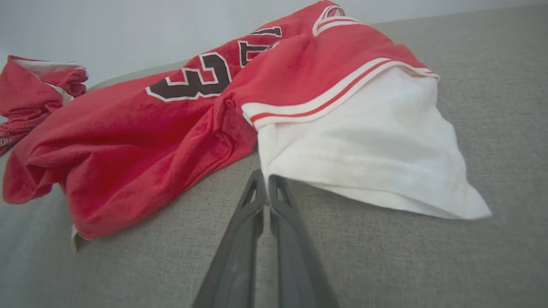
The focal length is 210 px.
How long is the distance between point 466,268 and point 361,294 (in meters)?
0.049

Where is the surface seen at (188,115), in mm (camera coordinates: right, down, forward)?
(-77, -49, 185)

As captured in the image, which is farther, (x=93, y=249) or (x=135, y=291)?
(x=93, y=249)

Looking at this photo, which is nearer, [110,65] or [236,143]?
[236,143]

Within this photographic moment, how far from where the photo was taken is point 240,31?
537 millimetres

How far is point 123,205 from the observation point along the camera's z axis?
0.487 feet

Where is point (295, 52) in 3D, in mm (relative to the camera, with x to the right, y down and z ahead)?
(16, -99, 174)

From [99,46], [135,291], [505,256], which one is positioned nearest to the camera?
[505,256]

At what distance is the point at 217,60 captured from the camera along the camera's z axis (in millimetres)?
210

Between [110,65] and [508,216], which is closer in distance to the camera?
[508,216]

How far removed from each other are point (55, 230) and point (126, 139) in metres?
0.116

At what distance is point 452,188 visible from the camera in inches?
4.32

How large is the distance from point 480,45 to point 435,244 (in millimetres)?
227

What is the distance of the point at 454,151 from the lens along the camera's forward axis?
12.0cm

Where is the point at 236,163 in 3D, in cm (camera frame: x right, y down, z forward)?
(-3.2, -0.6, 17.0)

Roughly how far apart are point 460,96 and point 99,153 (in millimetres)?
274

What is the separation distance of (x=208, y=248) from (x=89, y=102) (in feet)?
0.631

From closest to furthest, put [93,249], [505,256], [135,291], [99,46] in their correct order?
[505,256] → [135,291] → [93,249] → [99,46]

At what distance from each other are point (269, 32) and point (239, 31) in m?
0.362

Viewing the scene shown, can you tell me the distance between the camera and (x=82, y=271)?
151 mm

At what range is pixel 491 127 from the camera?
13.2cm

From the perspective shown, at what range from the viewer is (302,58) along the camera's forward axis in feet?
0.575

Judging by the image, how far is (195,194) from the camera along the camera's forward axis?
0.535 feet
